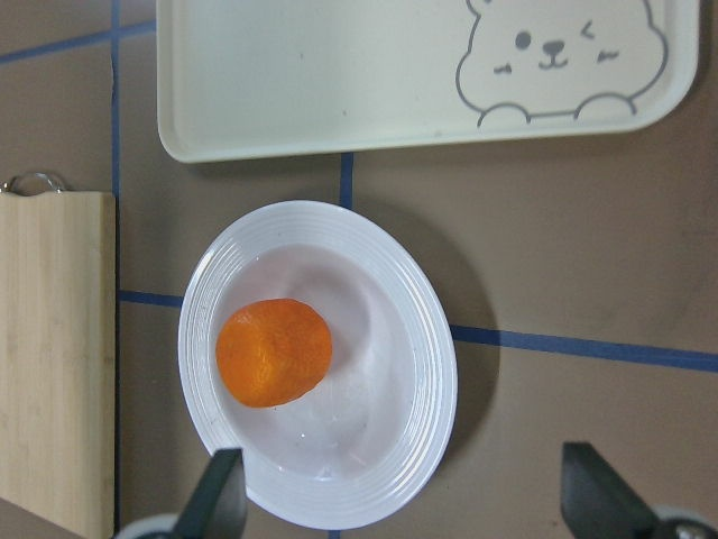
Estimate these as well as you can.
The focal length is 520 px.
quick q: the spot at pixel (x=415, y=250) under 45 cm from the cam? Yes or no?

Yes

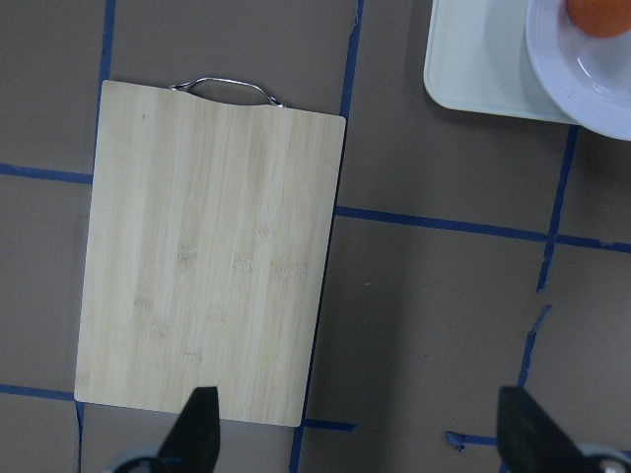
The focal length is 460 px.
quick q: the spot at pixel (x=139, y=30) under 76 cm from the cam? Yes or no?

Yes

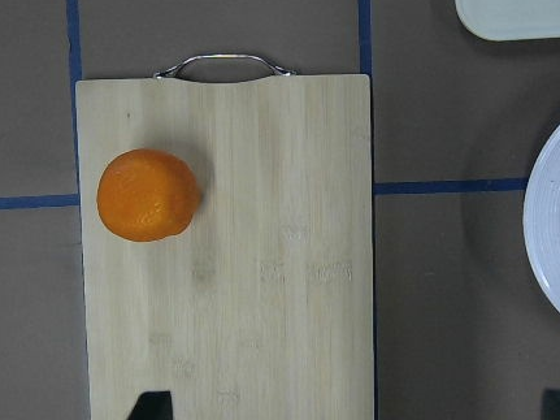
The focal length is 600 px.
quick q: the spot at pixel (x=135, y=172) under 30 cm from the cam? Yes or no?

No

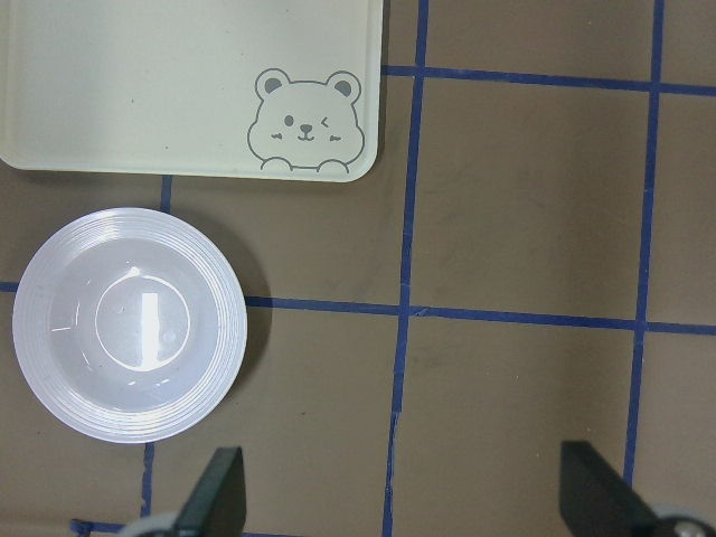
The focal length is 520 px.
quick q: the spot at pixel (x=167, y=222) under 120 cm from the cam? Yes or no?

Yes

